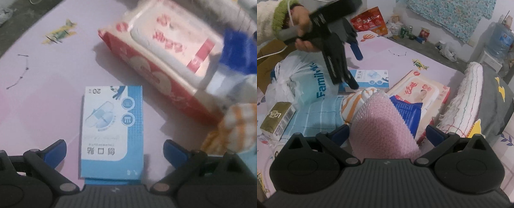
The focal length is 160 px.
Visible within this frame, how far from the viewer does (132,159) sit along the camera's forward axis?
0.167m

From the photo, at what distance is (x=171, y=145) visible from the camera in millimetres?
126

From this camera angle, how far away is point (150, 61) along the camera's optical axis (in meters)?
0.176

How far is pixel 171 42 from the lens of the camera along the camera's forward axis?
0.174 meters

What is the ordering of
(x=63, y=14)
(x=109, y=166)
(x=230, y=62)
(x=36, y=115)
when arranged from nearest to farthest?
(x=230, y=62)
(x=109, y=166)
(x=36, y=115)
(x=63, y=14)

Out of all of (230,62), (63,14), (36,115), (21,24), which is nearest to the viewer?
(230,62)

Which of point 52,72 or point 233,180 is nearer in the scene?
point 233,180

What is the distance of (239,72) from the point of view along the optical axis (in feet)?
0.405

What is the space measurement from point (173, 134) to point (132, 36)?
132mm

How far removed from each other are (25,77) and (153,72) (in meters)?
0.203

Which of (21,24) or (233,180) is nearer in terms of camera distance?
(233,180)

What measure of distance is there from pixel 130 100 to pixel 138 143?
0.050 meters

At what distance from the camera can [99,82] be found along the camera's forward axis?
0.710ft

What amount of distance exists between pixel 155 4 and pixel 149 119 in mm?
161

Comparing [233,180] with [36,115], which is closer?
[233,180]

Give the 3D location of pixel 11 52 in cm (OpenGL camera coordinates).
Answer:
(-22.4, 10.2, -23.7)

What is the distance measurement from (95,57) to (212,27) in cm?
17.9

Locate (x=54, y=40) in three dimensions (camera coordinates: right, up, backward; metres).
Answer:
(-0.127, 0.111, -0.241)

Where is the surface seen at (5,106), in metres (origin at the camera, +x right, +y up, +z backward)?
(-0.202, -0.003, -0.207)

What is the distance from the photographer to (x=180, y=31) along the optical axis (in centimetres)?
17.7

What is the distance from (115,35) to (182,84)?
98 mm

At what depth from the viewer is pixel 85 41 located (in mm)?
237

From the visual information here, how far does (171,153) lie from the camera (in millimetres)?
125
